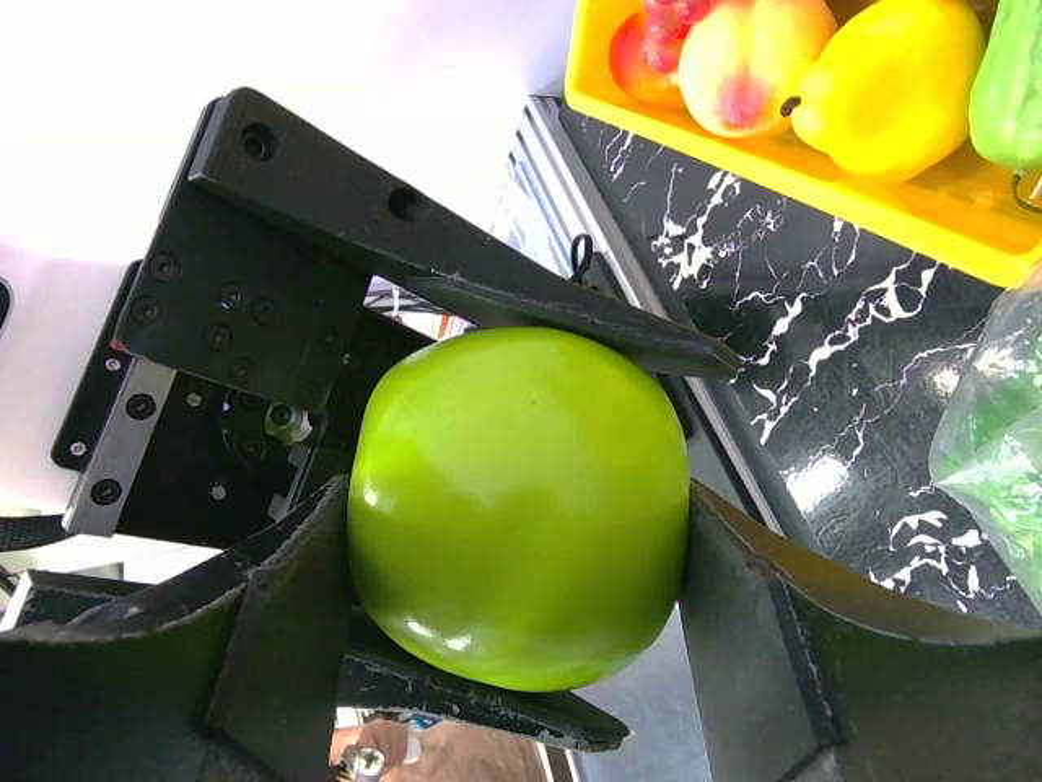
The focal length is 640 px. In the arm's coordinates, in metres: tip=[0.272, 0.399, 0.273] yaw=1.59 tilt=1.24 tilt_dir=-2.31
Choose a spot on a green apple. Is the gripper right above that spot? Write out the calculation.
Green apple: at (518, 505)
Where the gripper would land: right of the image
Offset right in the image ≈ 0.033 m (measured in the arm's xy plane; from this camera angle, the point appears left of the landing spot)
Offset up in the image ≈ 0.006 m
Image right, in the arm's axes = (cos(yaw), sin(yaw)) = (cos(1.59), sin(1.59)) = (-0.019, 1.000)
Image up, in the arm's axes = (-sin(yaw), cos(yaw)) = (-1.000, -0.019)
Move = offset right · image right + offset up · image up = 0.033 · (-0.019, 1.000) + 0.006 · (-1.000, -0.019) = (-0.007, 0.033) m
Goal = tip + move = (0.272, 0.399) + (-0.007, 0.033) = (0.265, 0.432) m
Distance to move = √((-0.007)² + 0.033²) = 0.034 m
Lined up (within 0.02 m)? 0.034 ≥ 0.02, so no
